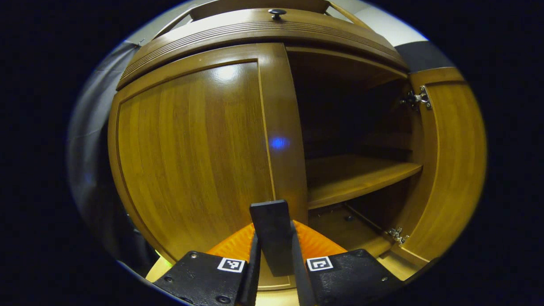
Query: From this vantage point, how far off is pixel (382,148)? In millimetres, please.
Result: ~288 millimetres.
Query: i need the depth for pixel (205,199)
In millimetres, please.
Result: ~136 millimetres.
Query: Need depth of pixel (330,198) from the camera. In millimetres, please.
Result: ~142 millimetres.
Query: If you stretched a string from pixel (207,115) straight to pixel (330,198), how long would it be? In millimetres, please.
Result: ~164 millimetres.
Query: Distance, pixel (270,132) to pixel (382,148)? In millimetres, please.
Result: ~329 millimetres.
Query: Estimate depth: pixel (178,130). In millimetres, please.
Result: ~125 millimetres.
Query: i need the depth for pixel (270,132)
In millimetres, please.
Result: ~124 millimetres.
